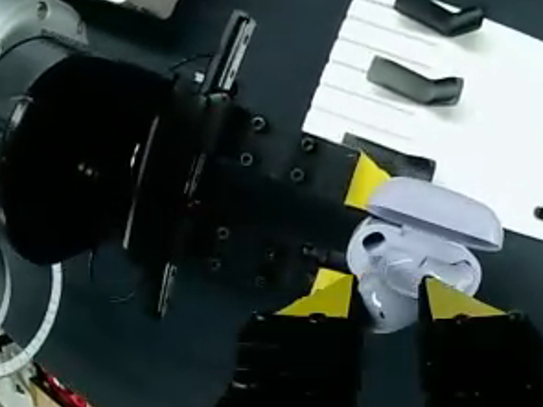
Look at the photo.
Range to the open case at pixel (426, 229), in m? 0.123 metres
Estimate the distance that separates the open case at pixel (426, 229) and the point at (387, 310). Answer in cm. 3.1 centimetres
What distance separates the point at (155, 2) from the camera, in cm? 30.7 centimetres
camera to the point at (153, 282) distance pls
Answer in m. 0.169 metres
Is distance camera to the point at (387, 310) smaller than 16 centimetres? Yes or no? yes
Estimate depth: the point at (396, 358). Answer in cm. 30.0 centimetres
